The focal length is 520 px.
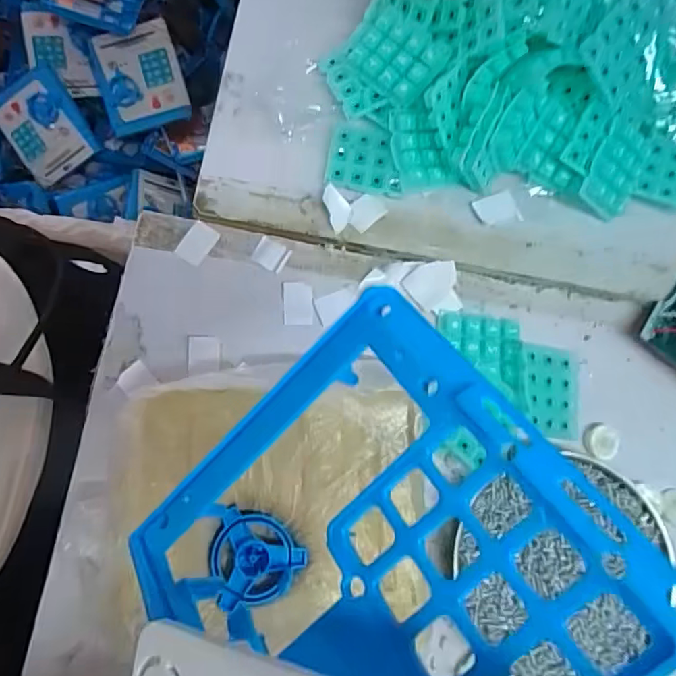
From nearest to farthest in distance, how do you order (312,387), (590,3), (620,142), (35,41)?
(312,387), (590,3), (620,142), (35,41)

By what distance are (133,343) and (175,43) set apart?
699 millimetres

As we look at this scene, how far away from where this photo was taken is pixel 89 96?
819 millimetres

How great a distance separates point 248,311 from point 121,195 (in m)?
0.62

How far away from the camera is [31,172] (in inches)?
32.41

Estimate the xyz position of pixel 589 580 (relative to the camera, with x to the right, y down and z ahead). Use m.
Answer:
(0.050, 0.048, 0.112)

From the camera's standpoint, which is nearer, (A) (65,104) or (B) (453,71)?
(B) (453,71)

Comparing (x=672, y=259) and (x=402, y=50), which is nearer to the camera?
(x=402, y=50)

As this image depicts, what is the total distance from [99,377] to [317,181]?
0.651 ft

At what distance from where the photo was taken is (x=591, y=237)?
0.39 metres

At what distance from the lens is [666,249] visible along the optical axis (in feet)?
1.28

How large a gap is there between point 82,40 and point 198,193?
0.67m

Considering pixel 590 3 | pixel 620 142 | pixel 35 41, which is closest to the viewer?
pixel 590 3

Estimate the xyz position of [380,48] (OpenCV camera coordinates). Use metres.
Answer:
(0.029, -0.202, 0.349)

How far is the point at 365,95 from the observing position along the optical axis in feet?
1.17

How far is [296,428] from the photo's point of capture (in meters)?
0.32

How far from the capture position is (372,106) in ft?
1.18

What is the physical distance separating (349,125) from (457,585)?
0.32m

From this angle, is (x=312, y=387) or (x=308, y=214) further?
(x=308, y=214)

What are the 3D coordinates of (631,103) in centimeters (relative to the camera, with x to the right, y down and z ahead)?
(19.4, -15.8, 35.1)

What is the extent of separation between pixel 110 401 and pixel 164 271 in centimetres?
9.4

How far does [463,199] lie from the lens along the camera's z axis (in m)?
0.37

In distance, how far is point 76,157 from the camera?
2.656 ft
